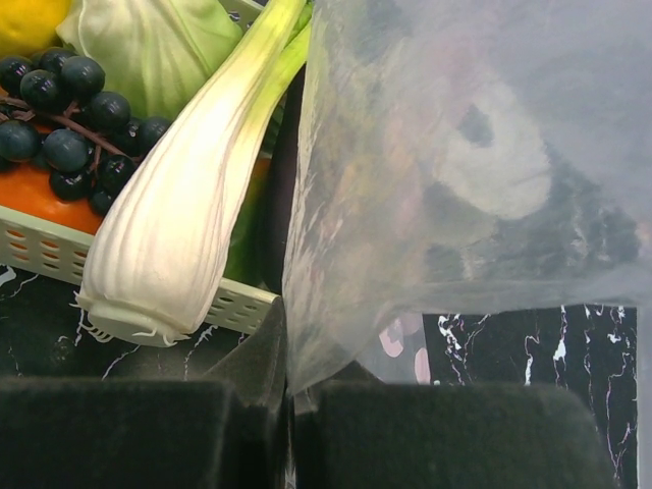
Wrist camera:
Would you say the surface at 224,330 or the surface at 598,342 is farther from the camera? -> The surface at 598,342
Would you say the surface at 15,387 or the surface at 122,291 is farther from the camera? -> The surface at 122,291
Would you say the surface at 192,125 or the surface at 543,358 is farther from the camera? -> The surface at 543,358
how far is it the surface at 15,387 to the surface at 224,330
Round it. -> 26 cm
